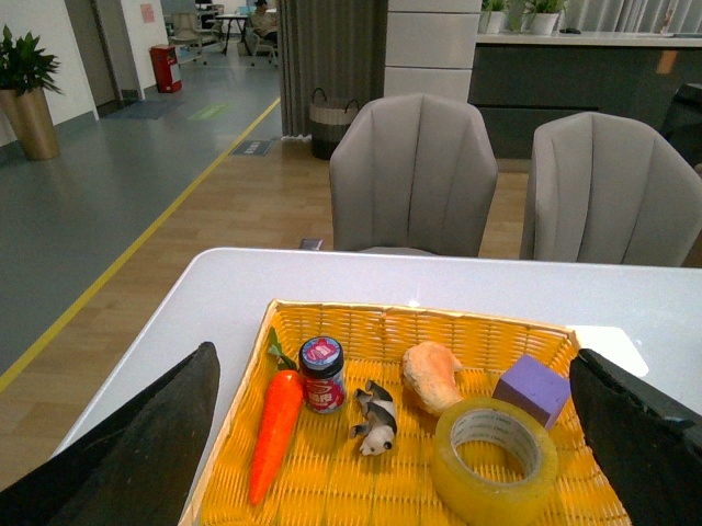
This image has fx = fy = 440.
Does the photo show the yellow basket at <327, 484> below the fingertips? Yes.
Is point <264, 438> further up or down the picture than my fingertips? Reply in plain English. In the picture, point <264, 438> appears further down.
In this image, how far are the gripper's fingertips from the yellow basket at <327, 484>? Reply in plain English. The fingertips are 0.366 meters from the yellow basket at <327, 484>.
